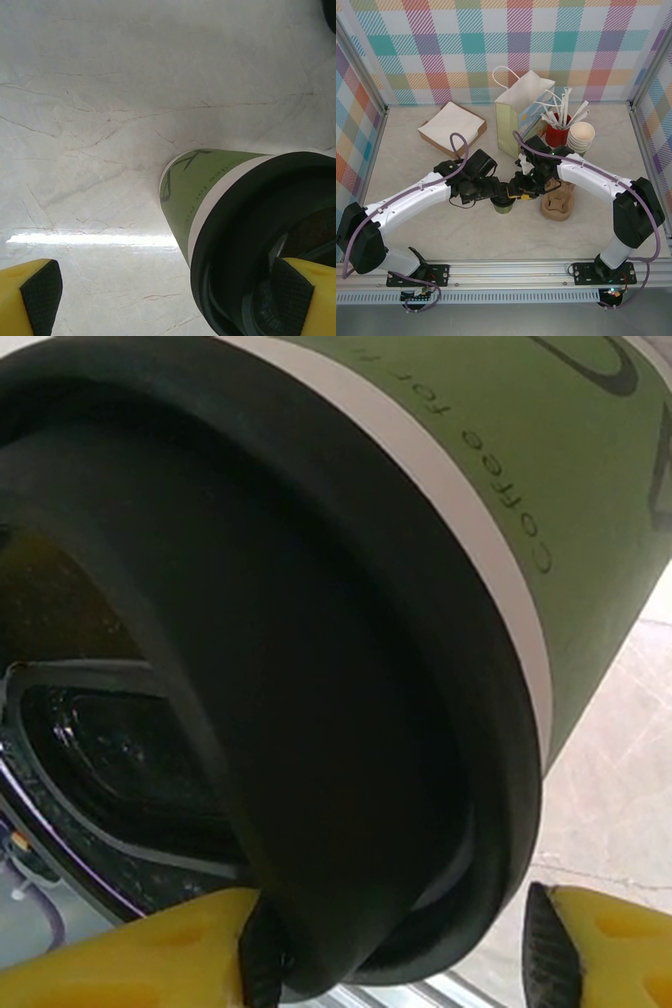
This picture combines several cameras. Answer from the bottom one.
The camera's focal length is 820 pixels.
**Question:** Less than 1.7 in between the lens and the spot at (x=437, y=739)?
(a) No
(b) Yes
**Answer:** (a)

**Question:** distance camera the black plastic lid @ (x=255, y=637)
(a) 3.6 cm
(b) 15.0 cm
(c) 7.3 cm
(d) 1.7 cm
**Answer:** (c)

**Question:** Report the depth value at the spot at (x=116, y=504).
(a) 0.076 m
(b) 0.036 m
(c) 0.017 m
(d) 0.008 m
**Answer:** (a)

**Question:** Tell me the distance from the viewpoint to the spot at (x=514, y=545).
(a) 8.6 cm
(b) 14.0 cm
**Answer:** (a)

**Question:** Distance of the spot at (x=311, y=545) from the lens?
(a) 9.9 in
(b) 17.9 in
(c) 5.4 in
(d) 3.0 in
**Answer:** (d)

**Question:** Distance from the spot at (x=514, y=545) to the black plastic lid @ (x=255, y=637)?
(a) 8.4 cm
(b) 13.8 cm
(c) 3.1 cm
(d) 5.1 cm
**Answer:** (c)

